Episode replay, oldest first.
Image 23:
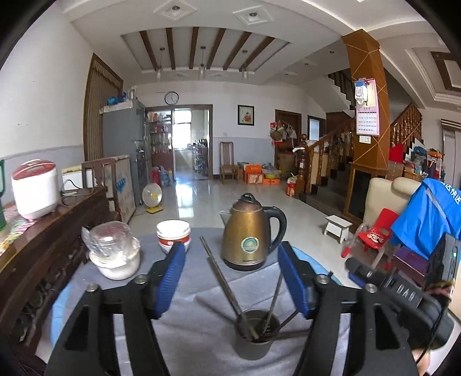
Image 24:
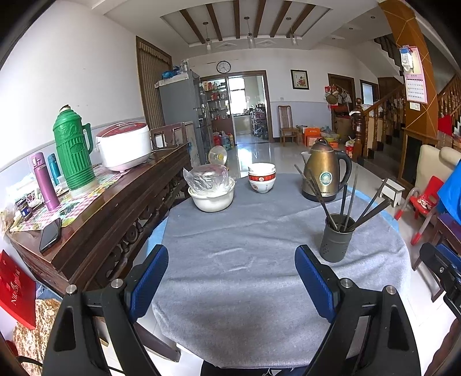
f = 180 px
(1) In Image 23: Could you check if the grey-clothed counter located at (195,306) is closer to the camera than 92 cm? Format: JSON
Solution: {"estimate": true}
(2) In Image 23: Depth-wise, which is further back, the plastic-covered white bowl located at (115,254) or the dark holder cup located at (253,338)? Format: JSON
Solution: {"estimate": "plastic-covered white bowl"}
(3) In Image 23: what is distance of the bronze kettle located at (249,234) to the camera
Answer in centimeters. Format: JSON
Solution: {"estimate_cm": 50.8}
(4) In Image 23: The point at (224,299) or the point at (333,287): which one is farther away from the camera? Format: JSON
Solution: {"estimate": "point at (224,299)"}
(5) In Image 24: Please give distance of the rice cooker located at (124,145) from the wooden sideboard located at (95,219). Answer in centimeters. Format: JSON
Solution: {"estimate_cm": 34.7}
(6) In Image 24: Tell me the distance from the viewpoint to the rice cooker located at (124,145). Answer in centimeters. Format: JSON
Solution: {"estimate_cm": 56.5}
